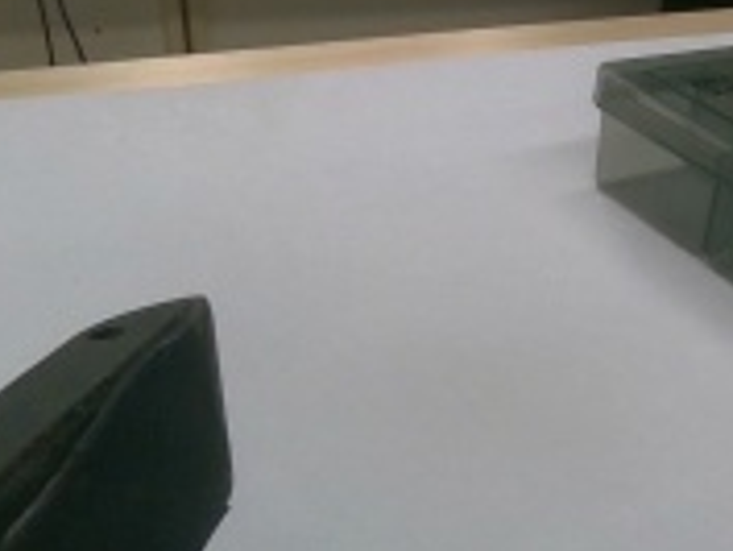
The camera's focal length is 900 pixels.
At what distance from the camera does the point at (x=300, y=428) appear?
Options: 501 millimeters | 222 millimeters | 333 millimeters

222 millimeters

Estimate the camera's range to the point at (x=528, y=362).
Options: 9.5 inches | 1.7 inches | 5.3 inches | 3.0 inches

9.5 inches

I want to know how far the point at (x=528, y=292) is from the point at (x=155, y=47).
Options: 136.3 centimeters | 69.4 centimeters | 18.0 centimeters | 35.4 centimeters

136.3 centimeters

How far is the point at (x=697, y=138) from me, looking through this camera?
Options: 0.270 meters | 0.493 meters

0.270 meters

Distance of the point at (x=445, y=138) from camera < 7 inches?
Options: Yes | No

No

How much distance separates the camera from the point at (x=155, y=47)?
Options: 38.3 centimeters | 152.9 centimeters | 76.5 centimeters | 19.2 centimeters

152.9 centimeters

